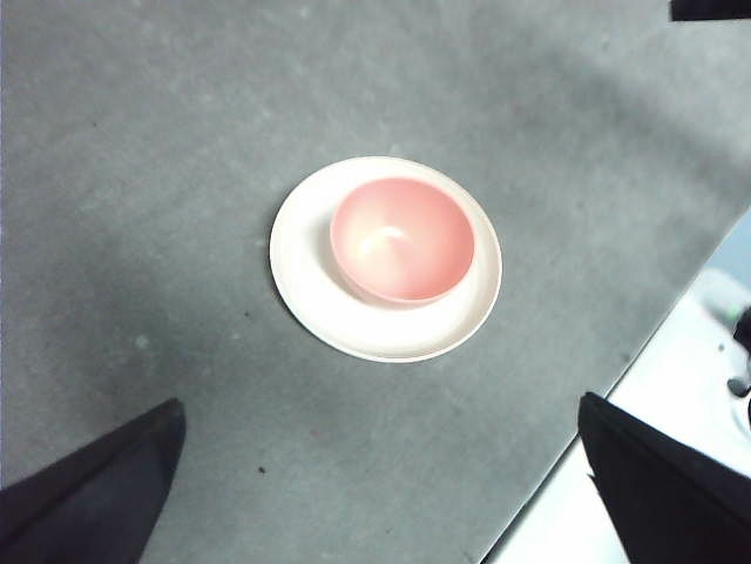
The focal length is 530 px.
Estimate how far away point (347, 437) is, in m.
0.404
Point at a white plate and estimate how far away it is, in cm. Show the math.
Position in the image: (371, 331)
Opposite edges: (270, 259), (500, 259)
Apparent span = 500 − 270 = 230 px
Real span ≈ 20.3 cm
Depth = focal length × real span / apparent span = 530 × 20.3 / 230 = 46.8 cm
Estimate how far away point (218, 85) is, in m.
0.550
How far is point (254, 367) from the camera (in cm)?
41.7
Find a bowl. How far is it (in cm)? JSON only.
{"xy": [403, 237], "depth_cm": 49.4}
